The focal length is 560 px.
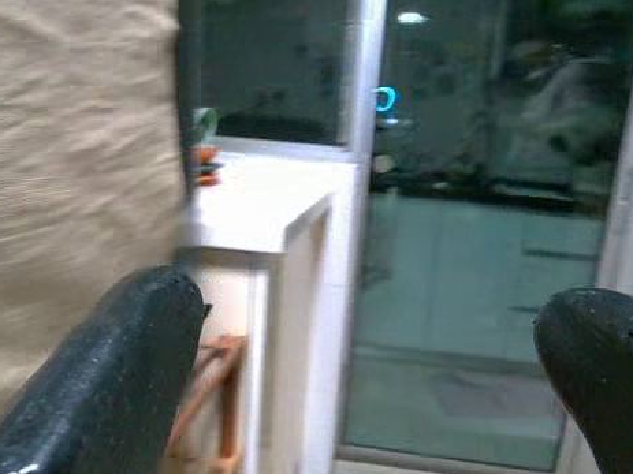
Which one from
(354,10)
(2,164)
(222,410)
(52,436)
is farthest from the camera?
(354,10)

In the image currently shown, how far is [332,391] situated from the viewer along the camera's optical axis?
1.184 metres

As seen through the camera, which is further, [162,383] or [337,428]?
[337,428]

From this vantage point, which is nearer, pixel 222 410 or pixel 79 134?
pixel 79 134

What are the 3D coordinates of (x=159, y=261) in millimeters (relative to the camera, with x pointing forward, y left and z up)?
(472, 134, -21)

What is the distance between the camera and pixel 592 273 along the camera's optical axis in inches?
46.58

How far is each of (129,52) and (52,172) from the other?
120 mm

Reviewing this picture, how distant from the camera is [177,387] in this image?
0.085m

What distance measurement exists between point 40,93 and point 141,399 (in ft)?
0.944

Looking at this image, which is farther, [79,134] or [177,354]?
[79,134]

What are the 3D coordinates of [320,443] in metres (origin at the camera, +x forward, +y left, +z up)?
(1.209, -0.009, -0.460)

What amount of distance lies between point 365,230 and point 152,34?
875mm

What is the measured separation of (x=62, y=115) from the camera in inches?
12.88

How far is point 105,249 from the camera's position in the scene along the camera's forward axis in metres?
0.382

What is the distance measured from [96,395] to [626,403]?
70 mm

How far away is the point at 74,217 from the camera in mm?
344

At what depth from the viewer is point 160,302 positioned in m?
0.080

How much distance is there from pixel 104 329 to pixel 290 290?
80.5 cm

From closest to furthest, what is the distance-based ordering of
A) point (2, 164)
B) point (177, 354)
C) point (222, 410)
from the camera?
point (177, 354)
point (2, 164)
point (222, 410)

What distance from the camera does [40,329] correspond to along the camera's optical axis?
322 mm

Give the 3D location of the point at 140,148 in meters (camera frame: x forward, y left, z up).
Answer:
(0.419, 0.132, 0.066)

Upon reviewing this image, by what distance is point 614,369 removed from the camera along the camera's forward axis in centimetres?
7.8

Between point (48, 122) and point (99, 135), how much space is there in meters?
0.050
